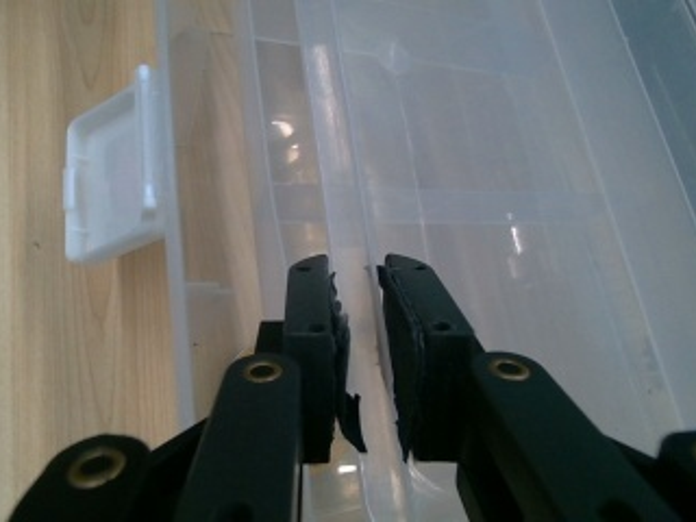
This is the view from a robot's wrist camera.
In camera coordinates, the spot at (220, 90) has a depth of 30.6 centimetres.
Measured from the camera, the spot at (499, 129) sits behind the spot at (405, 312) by 15.8 centimetres.
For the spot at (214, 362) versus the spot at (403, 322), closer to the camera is the spot at (403, 322).
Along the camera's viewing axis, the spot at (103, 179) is 19.1 centimetres out.
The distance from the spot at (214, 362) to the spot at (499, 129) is 18.8 centimetres.
